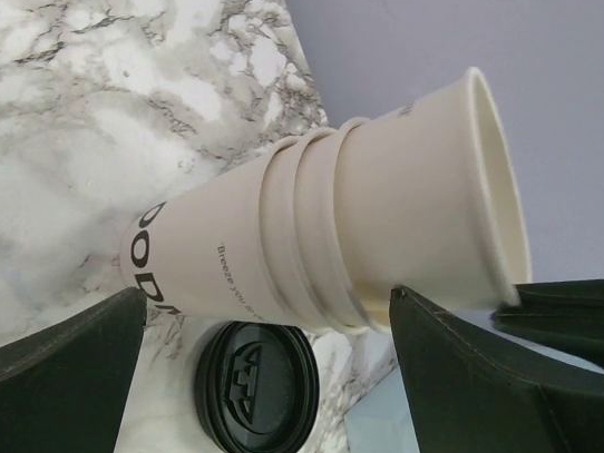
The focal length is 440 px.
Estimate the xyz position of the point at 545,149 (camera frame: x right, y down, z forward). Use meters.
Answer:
(0.240, -0.076, 0.440)

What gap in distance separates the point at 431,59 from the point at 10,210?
1.310 ft

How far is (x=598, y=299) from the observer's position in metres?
0.117

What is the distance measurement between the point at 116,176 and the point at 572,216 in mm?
438

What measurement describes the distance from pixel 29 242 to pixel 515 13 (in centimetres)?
42.6

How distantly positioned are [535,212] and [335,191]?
0.400 metres

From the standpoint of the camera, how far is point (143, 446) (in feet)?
0.747

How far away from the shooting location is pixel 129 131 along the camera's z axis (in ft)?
0.830

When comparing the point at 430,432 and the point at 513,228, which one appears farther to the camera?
the point at 513,228

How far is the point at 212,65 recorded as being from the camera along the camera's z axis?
324mm

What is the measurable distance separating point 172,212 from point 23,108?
86 mm

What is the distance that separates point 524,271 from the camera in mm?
171

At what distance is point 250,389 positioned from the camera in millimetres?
272

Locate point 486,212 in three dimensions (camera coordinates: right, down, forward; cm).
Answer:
(5.0, -0.4, 11.9)

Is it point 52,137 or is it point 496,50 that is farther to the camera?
point 496,50

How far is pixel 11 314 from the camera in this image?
185 mm

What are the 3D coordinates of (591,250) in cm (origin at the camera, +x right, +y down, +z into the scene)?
(30.1, 2.6, 46.3)

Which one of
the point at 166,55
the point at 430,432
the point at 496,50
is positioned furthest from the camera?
the point at 496,50

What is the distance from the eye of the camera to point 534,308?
0.130m

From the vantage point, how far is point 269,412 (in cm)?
28.2

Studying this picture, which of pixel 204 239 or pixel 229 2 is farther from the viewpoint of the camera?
pixel 229 2

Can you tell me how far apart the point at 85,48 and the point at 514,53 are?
1.208ft

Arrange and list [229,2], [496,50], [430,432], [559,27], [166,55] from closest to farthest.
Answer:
[430,432], [166,55], [229,2], [559,27], [496,50]
